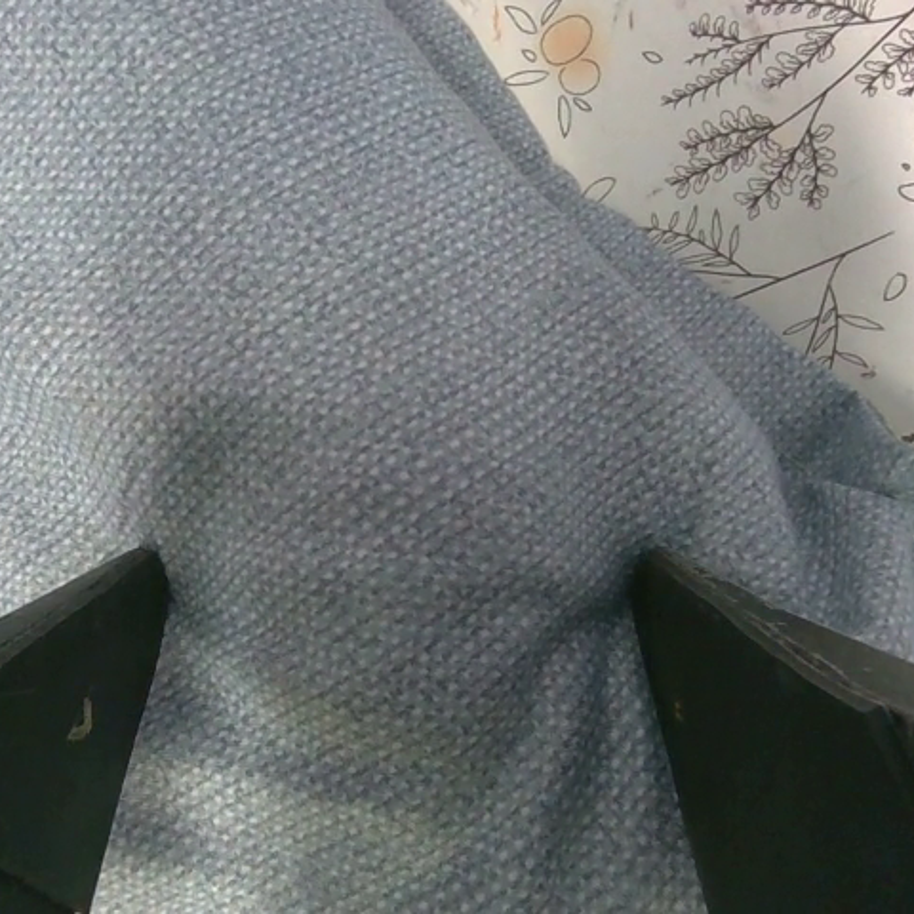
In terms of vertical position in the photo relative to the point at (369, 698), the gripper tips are further up.
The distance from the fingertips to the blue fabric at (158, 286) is 0.065 m.
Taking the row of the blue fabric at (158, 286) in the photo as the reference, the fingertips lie below it.
